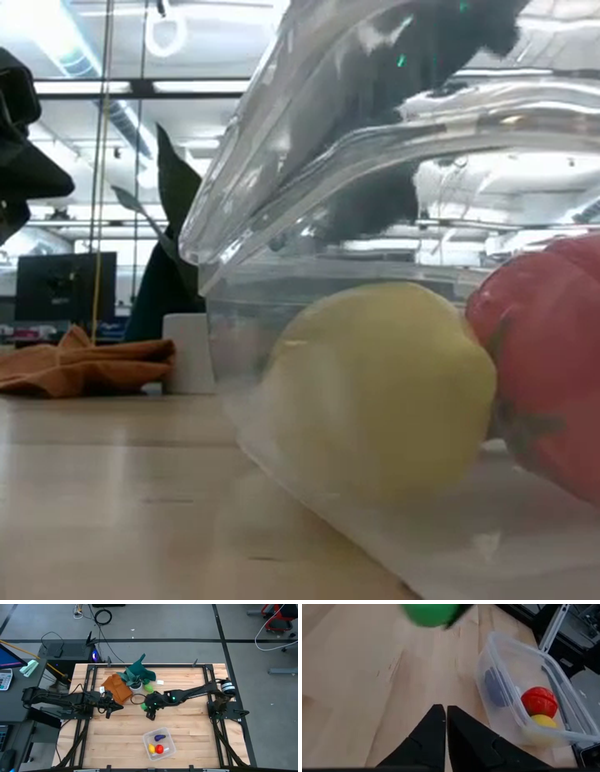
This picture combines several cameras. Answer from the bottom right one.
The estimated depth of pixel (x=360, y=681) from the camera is 27.5 centimeters.
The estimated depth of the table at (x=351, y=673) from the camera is 27.4 centimeters.
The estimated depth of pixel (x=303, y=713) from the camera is 21.6 centimeters.
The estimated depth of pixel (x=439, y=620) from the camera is 20.5 centimeters.
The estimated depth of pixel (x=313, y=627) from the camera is 28.0 centimeters.
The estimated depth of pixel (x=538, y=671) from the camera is 51.2 centimeters.
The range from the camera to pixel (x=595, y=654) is 83.1 centimeters.
